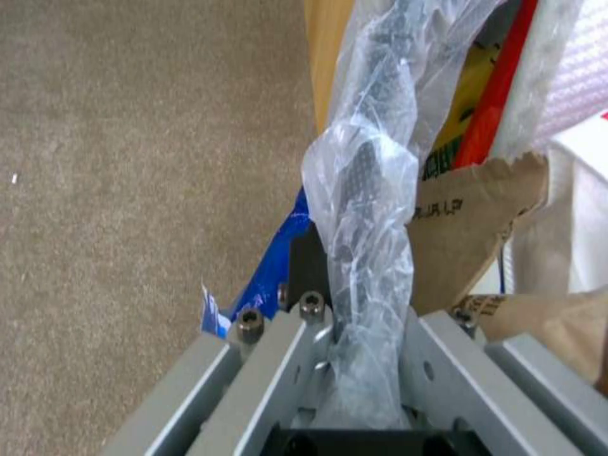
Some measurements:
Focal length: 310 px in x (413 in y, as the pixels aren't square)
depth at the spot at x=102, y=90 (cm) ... 50.0
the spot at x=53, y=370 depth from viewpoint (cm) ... 37.9
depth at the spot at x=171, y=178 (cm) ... 47.2
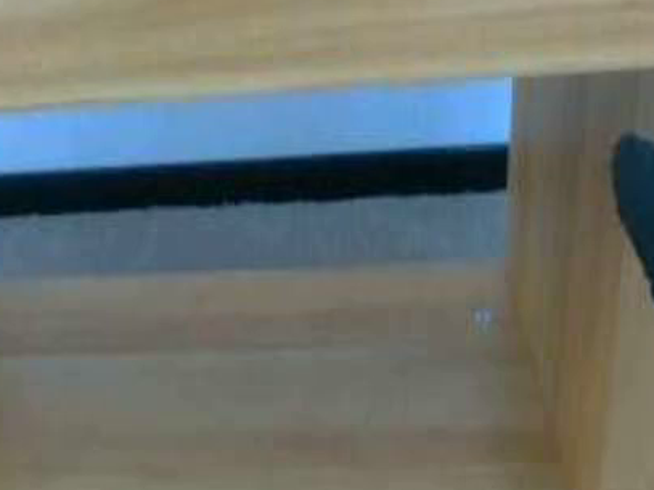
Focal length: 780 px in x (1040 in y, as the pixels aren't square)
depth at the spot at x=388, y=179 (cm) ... 107.7
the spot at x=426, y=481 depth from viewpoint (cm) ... 60.6
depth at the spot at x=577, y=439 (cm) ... 56.8
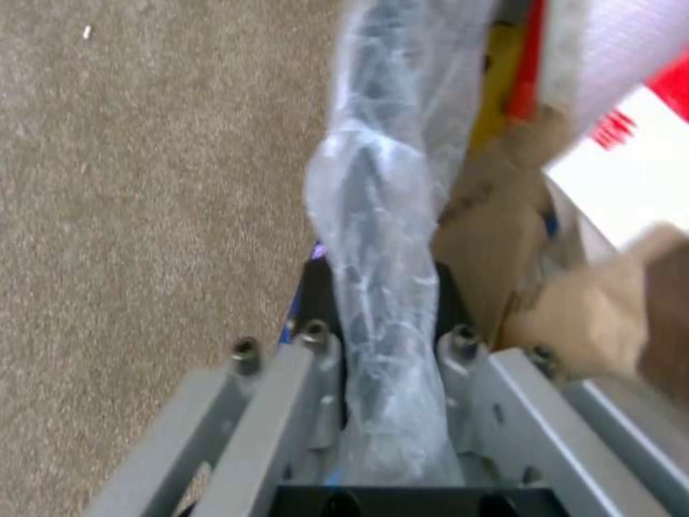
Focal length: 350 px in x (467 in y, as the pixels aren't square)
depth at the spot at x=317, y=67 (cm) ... 39.2
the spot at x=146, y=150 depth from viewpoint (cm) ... 34.4
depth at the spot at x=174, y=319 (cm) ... 31.4
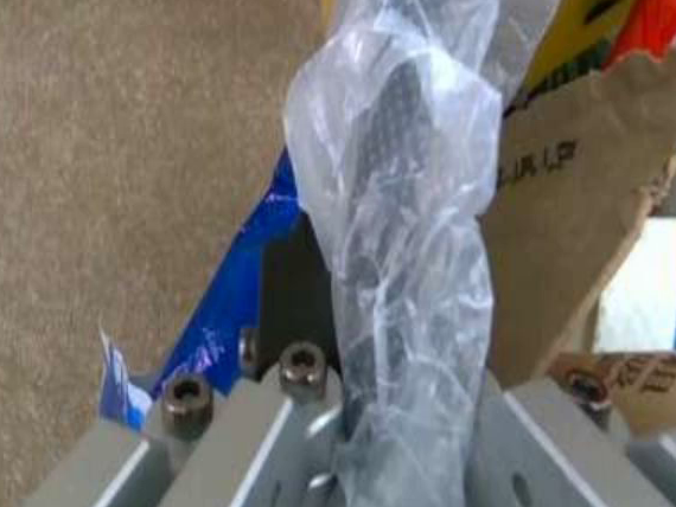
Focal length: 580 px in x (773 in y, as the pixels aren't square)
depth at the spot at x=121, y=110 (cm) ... 46.8
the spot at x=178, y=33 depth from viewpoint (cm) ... 50.0
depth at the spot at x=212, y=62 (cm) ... 49.8
